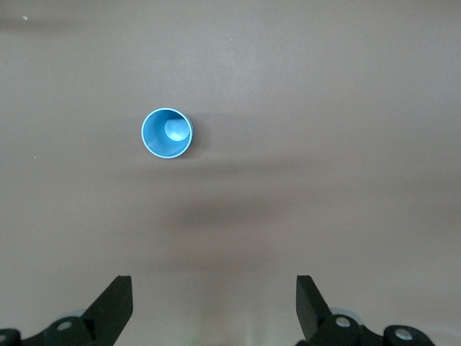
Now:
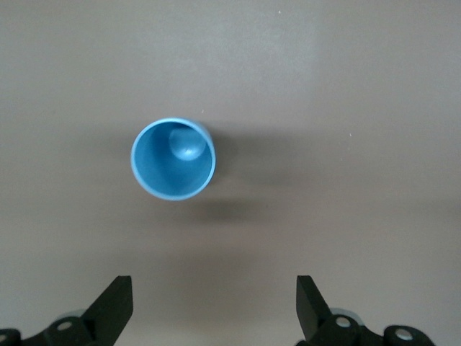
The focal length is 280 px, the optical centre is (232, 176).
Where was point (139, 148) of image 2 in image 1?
[145, 128]
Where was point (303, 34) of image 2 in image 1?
[248, 52]
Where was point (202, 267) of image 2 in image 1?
[193, 219]
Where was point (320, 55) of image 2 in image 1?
[260, 65]
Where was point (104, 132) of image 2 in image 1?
[121, 125]
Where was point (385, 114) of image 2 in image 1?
[309, 101]
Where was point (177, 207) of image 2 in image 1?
[173, 175]
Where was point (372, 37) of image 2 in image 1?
[293, 51]
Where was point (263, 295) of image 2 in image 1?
[239, 240]
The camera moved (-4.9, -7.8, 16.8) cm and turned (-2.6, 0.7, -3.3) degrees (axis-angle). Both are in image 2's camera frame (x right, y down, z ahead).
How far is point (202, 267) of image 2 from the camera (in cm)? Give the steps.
In image 1: (193, 219)
Lens distortion: small
With the camera's turn undone = (193, 219) rotated by (2.6, -0.7, 3.3) degrees = (188, 204)
Shift in y = 204 - 267 = -63 px
Pixels from centre = 204 - 176 = 28 px
Depth = (focal length · move down - pixels from centre · move ahead) / shift = (280 · (-7.8) - 28 · 16.8) / (-63) = (-2184 - 470.4) / (-63) = -2654.4 / (-63) = 42.1 cm
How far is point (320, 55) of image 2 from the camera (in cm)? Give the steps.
In image 1: (260, 65)
Lens distortion: small
With the camera's turn undone = (260, 65) rotated by (2.6, -0.7, 3.3) degrees = (264, 52)
Shift in x = 264 - 320 = -56 px
Pixels from centre = 264 - 232 = 32 px
Depth = (focal length · move right - pixels from centre · move ahead) / shift = (280 · (-4.9) - 32 · 16.8) / (-56) = (-1372 - 537.6) / (-56) = -1909.6 / (-56) = 34.1 cm
